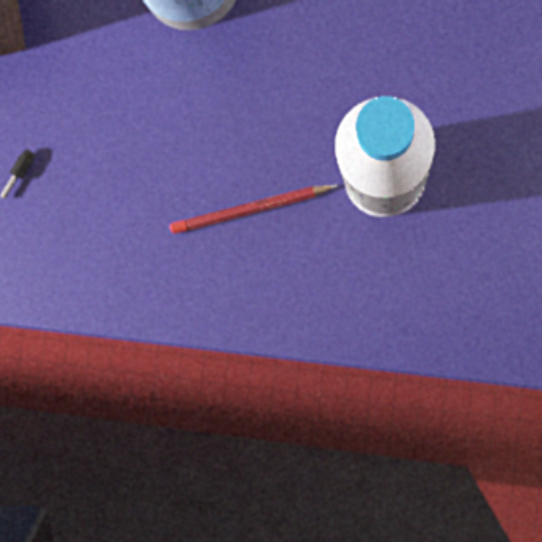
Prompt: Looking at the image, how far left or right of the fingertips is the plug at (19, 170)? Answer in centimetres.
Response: Approximately 21.9 cm to the left.

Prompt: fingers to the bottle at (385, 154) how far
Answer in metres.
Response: My estimate: 0.250 m.

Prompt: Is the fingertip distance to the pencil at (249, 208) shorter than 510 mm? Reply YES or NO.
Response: YES

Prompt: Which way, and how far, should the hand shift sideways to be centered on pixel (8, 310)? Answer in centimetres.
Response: Just about 22.7 cm to the left.

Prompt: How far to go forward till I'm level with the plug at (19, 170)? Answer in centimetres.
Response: Looks like 37.6 cm.

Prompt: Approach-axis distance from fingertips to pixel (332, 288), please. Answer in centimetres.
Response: 33.1 cm in the pointing direction.

